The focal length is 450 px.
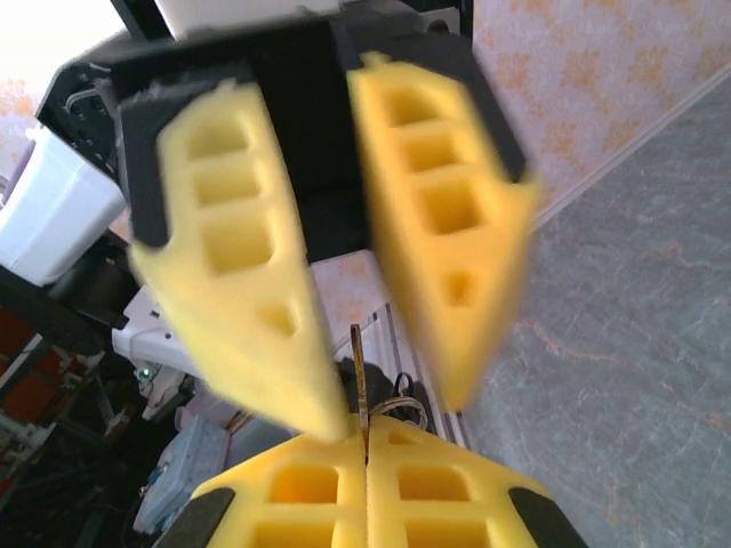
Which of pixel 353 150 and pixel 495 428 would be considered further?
pixel 495 428

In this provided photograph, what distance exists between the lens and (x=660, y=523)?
0.991 feet

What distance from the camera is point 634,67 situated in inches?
23.93

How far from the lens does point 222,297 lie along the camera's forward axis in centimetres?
6.4

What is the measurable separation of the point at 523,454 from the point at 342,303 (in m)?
0.420

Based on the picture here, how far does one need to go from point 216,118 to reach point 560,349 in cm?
44.5

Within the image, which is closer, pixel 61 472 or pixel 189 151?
pixel 189 151

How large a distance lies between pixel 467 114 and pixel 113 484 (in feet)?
13.248

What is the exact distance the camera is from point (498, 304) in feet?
0.226

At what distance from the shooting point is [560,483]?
0.367 metres

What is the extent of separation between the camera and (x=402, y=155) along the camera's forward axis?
0.080 m

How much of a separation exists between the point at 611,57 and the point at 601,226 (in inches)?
10.08

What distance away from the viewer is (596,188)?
0.568 m

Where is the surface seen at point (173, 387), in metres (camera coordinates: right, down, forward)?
(-0.557, 0.331, 1.255)

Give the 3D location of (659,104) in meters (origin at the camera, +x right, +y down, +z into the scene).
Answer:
(0.414, -0.238, 0.633)

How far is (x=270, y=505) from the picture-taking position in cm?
6.1

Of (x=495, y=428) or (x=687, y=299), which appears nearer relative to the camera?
(x=687, y=299)

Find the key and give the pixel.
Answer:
[359, 371]
